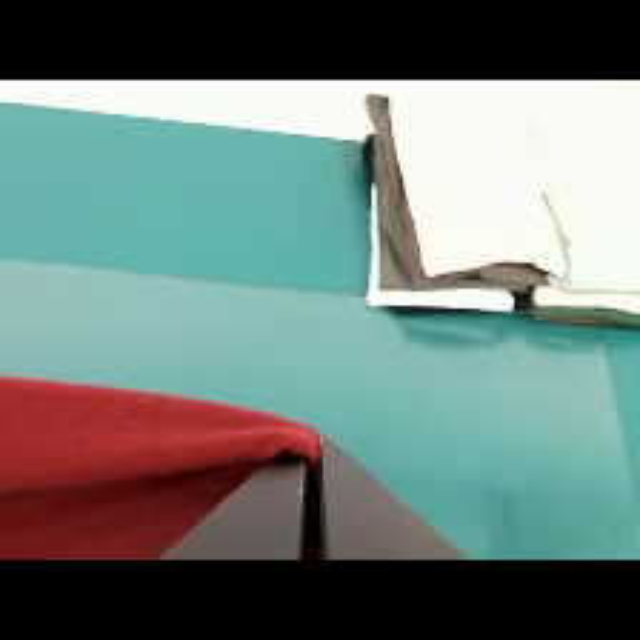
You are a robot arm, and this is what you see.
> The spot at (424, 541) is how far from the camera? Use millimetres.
112 mm
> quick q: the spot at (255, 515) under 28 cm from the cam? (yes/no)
Yes
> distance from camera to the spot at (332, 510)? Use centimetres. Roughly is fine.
12 cm
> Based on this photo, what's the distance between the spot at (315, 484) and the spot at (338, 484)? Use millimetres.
7 mm
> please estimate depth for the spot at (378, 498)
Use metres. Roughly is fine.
0.13 m
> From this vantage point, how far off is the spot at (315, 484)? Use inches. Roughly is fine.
6 in
